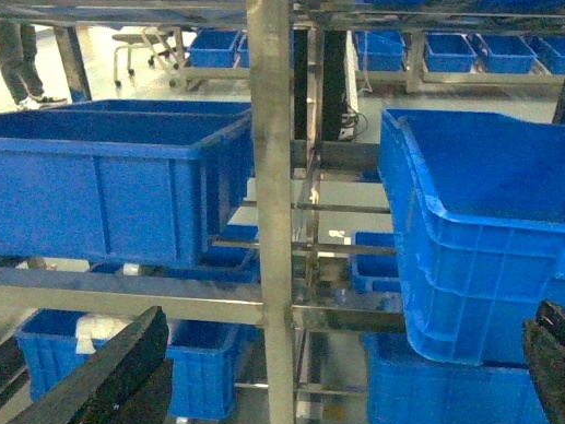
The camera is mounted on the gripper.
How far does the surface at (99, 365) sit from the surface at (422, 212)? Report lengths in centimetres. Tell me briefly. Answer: Around 38.2 cm, point to point.
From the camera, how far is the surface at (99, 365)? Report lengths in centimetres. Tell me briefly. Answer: Somewhere near 8.0 cm.
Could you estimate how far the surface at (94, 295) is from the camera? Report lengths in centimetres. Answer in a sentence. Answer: It's about 59.9 cm away.
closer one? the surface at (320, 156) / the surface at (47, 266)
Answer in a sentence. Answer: The surface at (47, 266) is nearer the lens.
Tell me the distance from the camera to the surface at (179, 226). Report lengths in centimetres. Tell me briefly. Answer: 60.8 cm, roughly.
